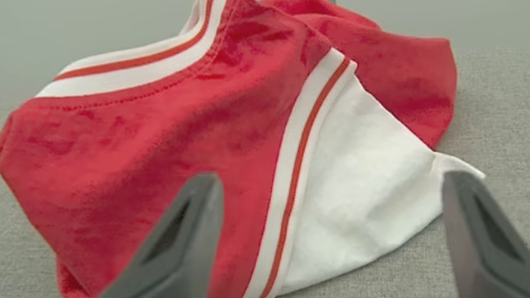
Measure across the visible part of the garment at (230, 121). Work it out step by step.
Actual span ≈ 12.5 cm
Opposite edges: (183, 28), (313, 282)
Span in pixels = √((313 - 183)² + (282 - 28)²) = 285 px
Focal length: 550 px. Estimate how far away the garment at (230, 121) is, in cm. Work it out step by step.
Distance from the camera = focal length × actual span / span in pixels = 550 × 12.5 / 285 = 24.1 cm
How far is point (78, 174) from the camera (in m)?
0.205
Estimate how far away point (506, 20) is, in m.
0.728
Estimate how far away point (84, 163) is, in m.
0.207
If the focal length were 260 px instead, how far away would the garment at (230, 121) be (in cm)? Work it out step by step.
Distance from the camera = focal length × actual span / span in pixels = 260 × 12.5 / 285 = 11.4 cm
